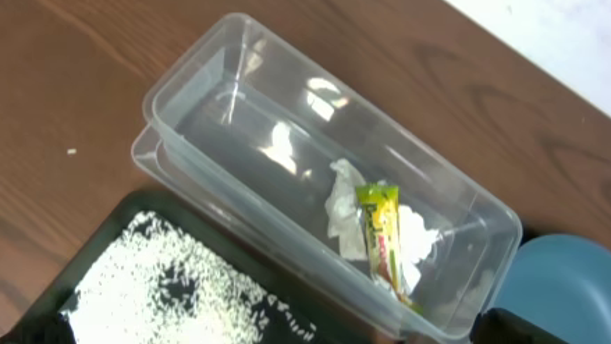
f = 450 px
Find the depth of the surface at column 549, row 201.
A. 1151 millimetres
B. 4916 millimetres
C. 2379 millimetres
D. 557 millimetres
D. 557 millimetres
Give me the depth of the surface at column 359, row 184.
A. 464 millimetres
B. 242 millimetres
A. 464 millimetres
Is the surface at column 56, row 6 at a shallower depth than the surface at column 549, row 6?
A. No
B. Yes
B. Yes
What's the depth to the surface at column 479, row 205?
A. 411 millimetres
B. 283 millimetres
A. 411 millimetres
